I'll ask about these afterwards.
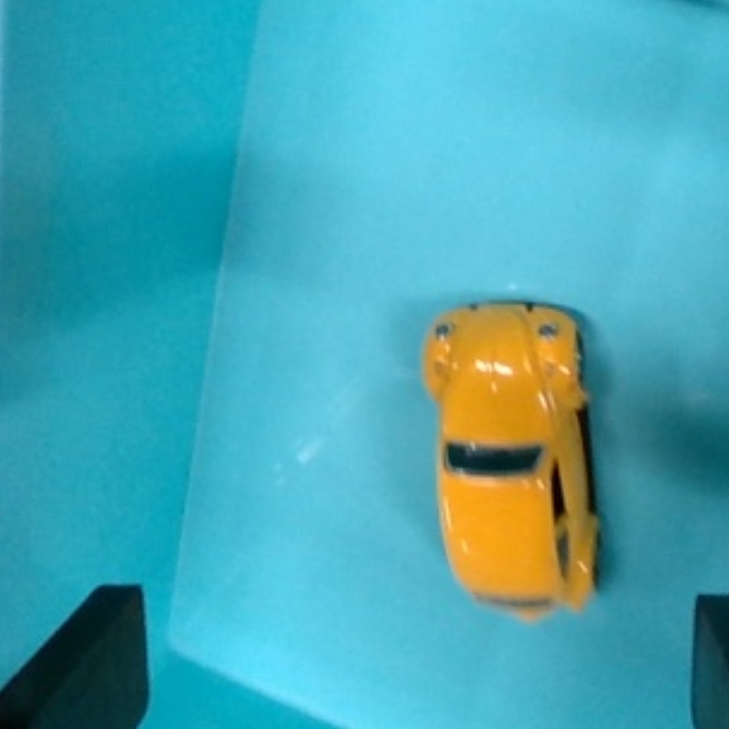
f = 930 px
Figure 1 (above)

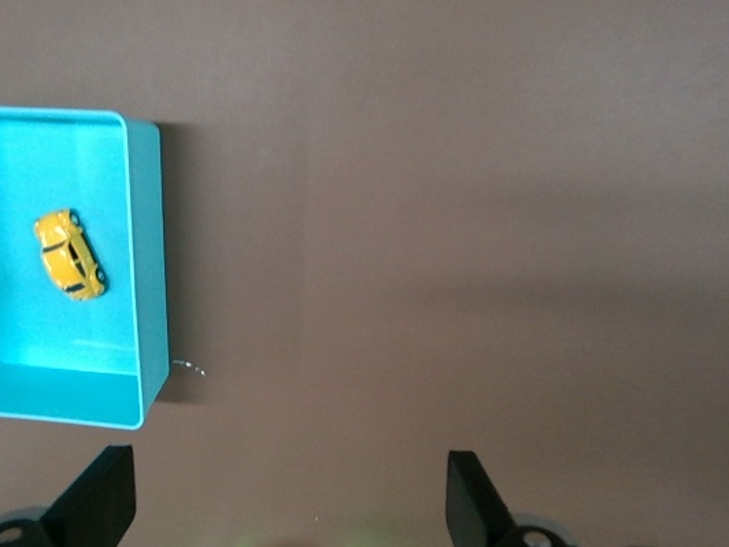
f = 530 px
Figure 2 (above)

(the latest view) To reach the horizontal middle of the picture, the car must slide right.
